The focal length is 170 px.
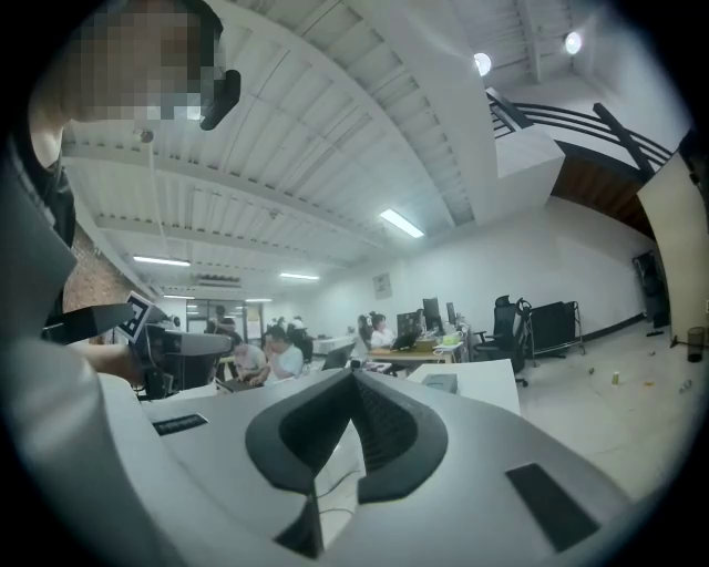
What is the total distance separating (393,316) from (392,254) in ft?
6.296

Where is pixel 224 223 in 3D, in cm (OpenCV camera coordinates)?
(-280.6, -129.8, 303.5)

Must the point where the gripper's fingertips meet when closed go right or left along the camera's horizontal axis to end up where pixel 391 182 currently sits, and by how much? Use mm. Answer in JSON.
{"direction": "right", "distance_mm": 704}

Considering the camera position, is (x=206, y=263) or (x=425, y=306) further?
(x=206, y=263)

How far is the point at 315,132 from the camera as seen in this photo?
1648 millimetres

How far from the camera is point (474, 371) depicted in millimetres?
961

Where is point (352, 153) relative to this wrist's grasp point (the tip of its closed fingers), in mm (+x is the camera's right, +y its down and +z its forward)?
(11, -1919, 1967)

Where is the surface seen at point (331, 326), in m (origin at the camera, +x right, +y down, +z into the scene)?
(-0.810, 1.710, 6.375)

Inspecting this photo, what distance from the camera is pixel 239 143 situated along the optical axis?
5.150ft

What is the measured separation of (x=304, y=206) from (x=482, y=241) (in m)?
4.275

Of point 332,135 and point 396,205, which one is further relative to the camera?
point 396,205

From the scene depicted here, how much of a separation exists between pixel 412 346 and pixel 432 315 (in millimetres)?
557

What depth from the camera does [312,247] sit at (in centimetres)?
485.1

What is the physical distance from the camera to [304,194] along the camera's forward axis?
2.768 metres

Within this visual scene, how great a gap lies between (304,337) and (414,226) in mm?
2913

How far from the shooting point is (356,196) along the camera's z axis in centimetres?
301.6

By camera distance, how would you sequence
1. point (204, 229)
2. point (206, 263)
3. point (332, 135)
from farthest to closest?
point (206, 263), point (204, 229), point (332, 135)

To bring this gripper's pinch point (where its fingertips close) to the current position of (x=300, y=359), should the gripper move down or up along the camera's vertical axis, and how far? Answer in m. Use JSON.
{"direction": "down", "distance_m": 0.958}

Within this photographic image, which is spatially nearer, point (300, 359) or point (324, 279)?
point (300, 359)

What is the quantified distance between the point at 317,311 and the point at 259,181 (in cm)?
554.1

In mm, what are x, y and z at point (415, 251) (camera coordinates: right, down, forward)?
(1861, -893, 4701)

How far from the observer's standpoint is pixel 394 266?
503.1 cm

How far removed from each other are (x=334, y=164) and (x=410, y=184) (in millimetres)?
1463

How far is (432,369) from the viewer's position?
4.046 feet

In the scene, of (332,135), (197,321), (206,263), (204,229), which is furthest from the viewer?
(197,321)

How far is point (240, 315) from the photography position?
253.02 inches

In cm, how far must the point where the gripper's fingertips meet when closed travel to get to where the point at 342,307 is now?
607.0
